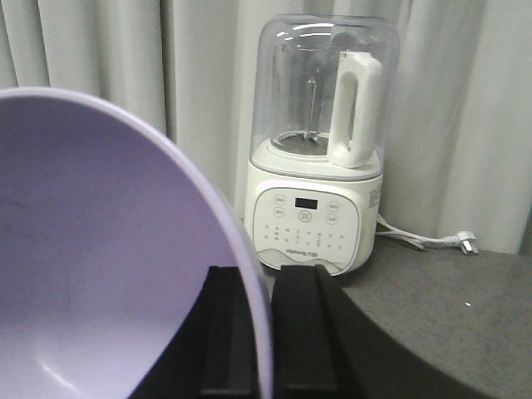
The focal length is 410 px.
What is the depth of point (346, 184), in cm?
54.6
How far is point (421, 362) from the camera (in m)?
0.072
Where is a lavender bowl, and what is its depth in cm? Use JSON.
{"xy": [100, 250], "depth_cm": 15.3}
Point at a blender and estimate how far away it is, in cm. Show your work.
Position in the image: (320, 166)
Edges: (251, 136), (382, 149)
Size in the image = √((382 − 251)² + (149 − 136)²) = 132 px
Real size ≈ 19.3 cm
Depth = focal length × real size / size in the image = 410 × 19.3 / 132 = 59.9 cm
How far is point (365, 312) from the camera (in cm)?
55.2
